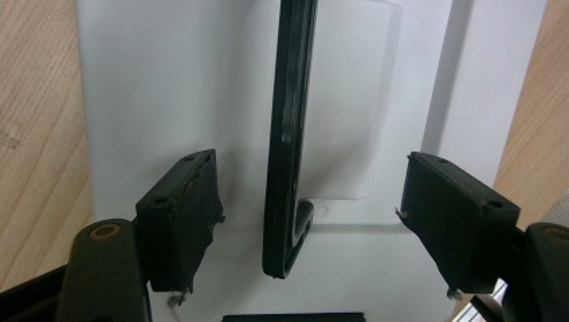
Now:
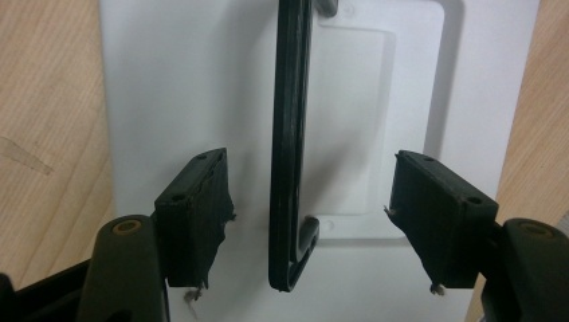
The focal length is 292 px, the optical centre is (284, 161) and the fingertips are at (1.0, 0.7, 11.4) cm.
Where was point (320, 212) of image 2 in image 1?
[314, 196]
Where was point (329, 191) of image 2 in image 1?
[324, 176]
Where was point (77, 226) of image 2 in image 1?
[48, 206]
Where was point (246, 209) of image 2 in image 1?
[236, 192]
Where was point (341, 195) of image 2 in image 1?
[337, 178]
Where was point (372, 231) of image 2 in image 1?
[369, 217]
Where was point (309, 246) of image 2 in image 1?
[303, 231]
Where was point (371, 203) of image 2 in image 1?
[367, 187]
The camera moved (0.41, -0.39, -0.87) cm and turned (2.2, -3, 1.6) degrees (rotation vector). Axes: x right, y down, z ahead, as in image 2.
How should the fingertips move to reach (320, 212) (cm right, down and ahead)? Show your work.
In image 1: (314, 196)
Lens distortion: small
With the camera's turn undone = (314, 196) rotated by (-2.2, 3, -1.6) degrees = (331, 207)
Parallax in x = 331 - 320 = 11 px
Pixels from centre = 331 - 284 = 47 px
Depth = (focal length · move right - pixels from centre · move ahead) / parallax = (292 · 0.41 - 47 · (-0.87)) / 11 = (119.72 - (-40.89)) / 11 = 160.61 / 11 = 14.6 cm
Right of the camera = (x - centre x) · depth / focal length = (320 - 284) · 14.6 / 292 = 1.8 cm
Down from the camera = (y - centre y) · depth / focal length = (212 - 161) · 14.6 / 292 = 2.6 cm
Offset = (right, down, depth) - fingertips = (1.8, 2.6, 14.6) - (1.0, 0.7, 11.4) = (0.8, 1.9, 3.2) cm
Between the fingers? no
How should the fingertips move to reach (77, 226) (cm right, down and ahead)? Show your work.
In image 1: (48, 206)
Lens distortion: small
With the camera's turn undone = (48, 206) rotated by (-2.2, 3, -1.6) degrees = (72, 222)
Parallax in x = 72 - 77 = -5 px, too small to triangulate
Depth ≈ 15.3 cm
Right of the camera ≈ -11.0 cm
Down from the camera ≈ 3.4 cm
Offset = (right, down, depth) - fingertips = (-11.0, 3.4, 15.3) - (1.0, 0.7, 11.4) = (-12.0, 2.7, 3.9) cm
Between the fingers? no
